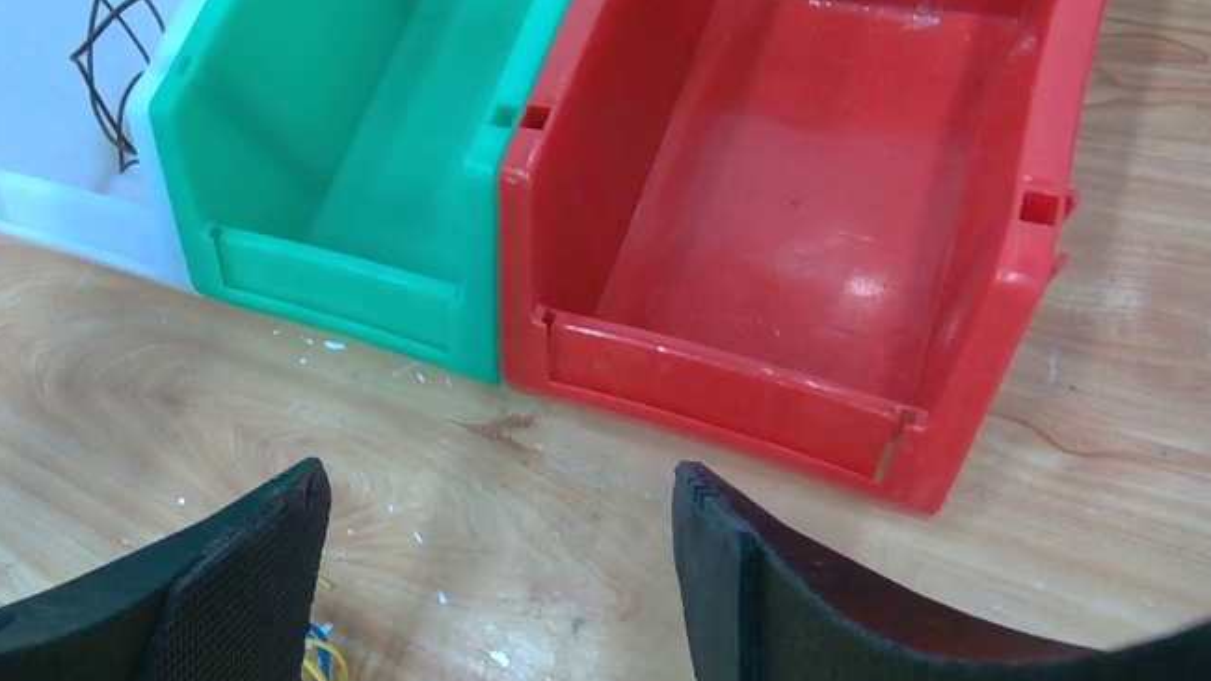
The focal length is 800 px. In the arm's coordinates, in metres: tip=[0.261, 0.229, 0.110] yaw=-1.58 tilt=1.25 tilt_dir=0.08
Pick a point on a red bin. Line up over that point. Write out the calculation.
Red bin: at (789, 198)
Where the gripper would land: (608, 561)
Offset right in the picture ≈ 0.064 m
Offset up in the picture ≈ 0.111 m
Picture right, in the arm's axes = (cos(yaw), sin(yaw)) = (cos(-1.58), sin(-1.58)) = (-0.009, -1.000)
Picture up, in the arm's axes = (-sin(yaw), cos(yaw)) = (1.000, -0.009)
Move = offset right × picture right + offset up × picture up = 0.064 × (-0.009, -1.000) + 0.111 × (1.000, -0.009) = (0.110, -0.065) m
Target = tip + move = (0.261, 0.229) + (0.110, -0.065) = (0.371, 0.164) m
Distance to move = √(0.110² + (-0.065)²) = 0.128 m
Lined up before moving (within 0.02 m)? 0.128 ≥ 0.02, so no
